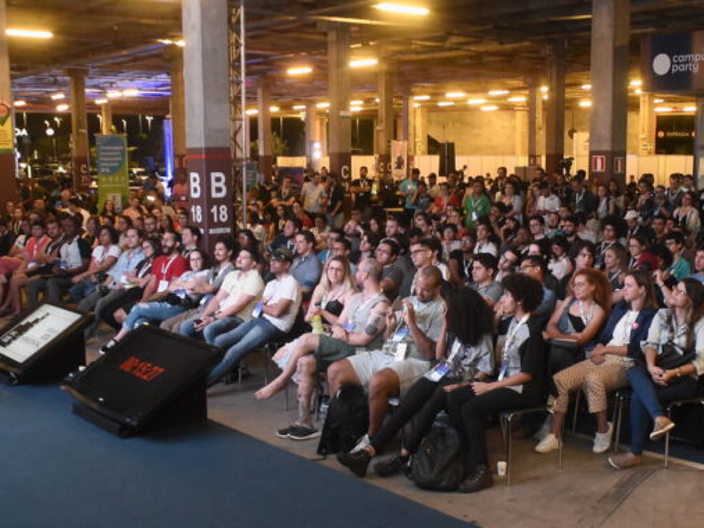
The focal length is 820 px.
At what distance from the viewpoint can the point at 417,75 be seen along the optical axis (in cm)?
3157

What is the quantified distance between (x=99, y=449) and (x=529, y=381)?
2.37 m

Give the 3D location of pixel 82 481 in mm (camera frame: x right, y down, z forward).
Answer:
(-1243, 1012, 4055)

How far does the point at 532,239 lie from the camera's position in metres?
8.59

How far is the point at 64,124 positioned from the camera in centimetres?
5187

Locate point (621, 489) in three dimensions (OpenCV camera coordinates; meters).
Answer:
(1.55, 1.29, 4.59)

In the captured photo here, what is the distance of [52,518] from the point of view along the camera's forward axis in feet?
12.0

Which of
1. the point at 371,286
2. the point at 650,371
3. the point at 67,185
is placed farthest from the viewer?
the point at 67,185

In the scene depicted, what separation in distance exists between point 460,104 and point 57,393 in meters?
40.1

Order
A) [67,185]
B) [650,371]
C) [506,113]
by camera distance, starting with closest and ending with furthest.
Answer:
[650,371] < [67,185] < [506,113]

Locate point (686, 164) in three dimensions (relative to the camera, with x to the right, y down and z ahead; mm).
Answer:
(11258, -3329, 26208)

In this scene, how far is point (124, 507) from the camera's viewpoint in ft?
12.3

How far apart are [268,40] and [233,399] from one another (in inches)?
689

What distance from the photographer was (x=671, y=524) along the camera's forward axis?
4.12 meters

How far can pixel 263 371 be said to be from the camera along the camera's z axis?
7455mm

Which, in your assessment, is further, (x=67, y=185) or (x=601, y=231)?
(x=67, y=185)

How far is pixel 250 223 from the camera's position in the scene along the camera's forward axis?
13.2 m

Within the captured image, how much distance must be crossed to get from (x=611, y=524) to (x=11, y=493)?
288 cm

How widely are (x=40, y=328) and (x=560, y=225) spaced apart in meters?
6.24

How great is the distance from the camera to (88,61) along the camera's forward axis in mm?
27494

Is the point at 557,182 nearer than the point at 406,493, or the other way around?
the point at 406,493

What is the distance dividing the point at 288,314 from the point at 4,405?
2.10m

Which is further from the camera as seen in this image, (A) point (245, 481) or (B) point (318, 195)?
(B) point (318, 195)
